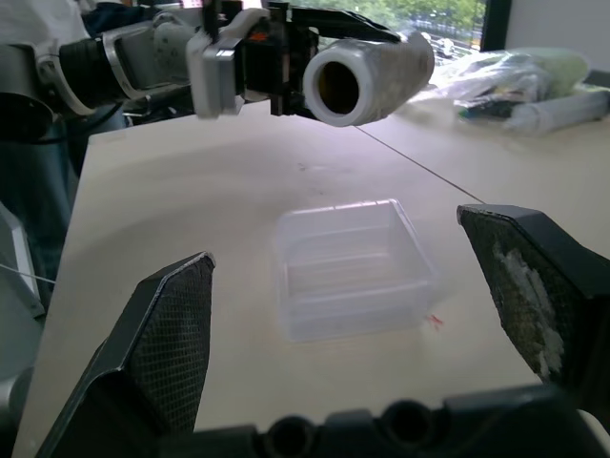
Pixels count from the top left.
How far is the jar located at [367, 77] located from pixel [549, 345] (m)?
0.170 m

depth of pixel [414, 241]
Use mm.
295 mm

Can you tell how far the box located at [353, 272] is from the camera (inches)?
11.4 in

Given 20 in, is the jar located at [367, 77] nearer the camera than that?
yes

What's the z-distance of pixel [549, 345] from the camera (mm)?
66 mm

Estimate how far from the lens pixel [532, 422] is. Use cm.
4.5 cm

